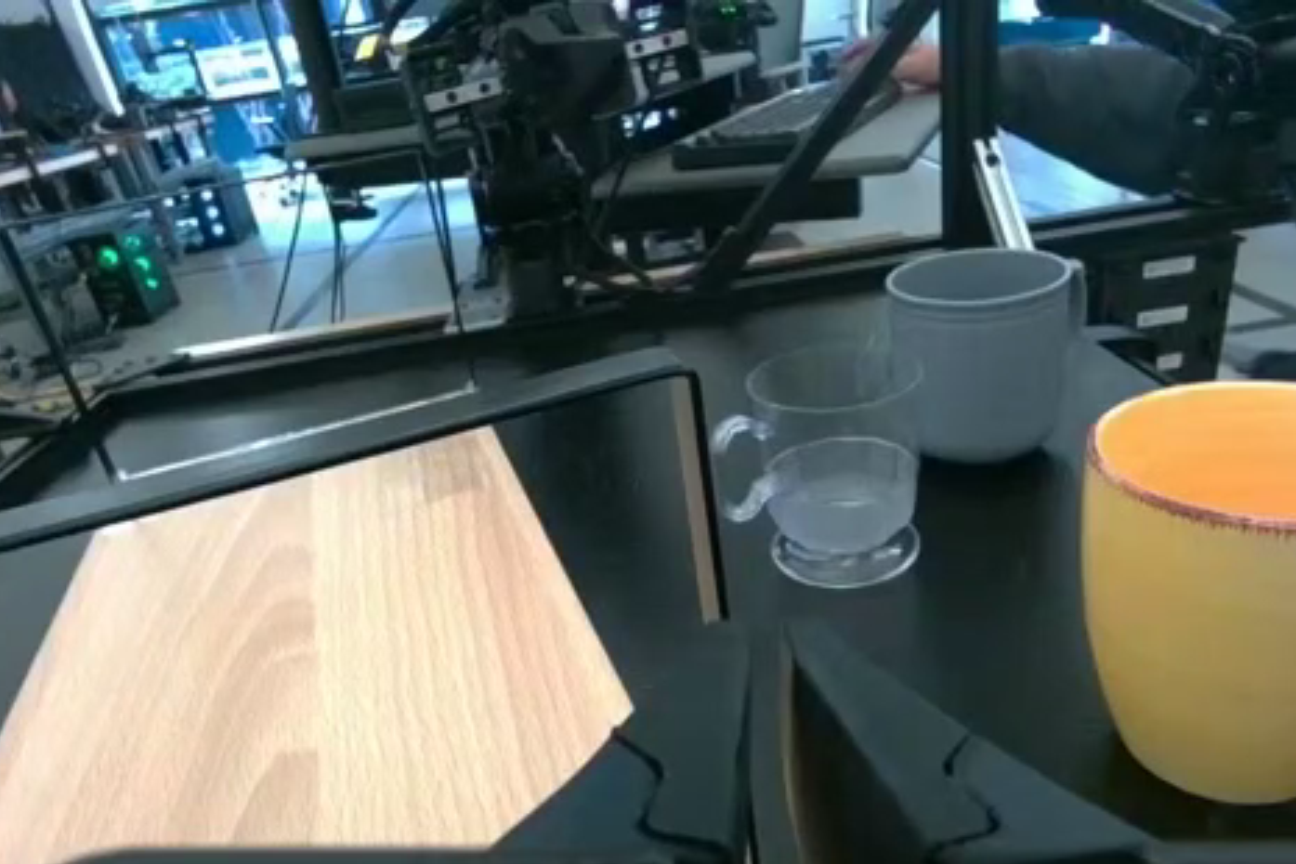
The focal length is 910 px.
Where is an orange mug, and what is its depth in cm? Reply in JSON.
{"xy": [1277, 603], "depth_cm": 21.8}
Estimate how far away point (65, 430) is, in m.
0.68
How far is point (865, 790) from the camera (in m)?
0.07
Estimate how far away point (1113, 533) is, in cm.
24.4
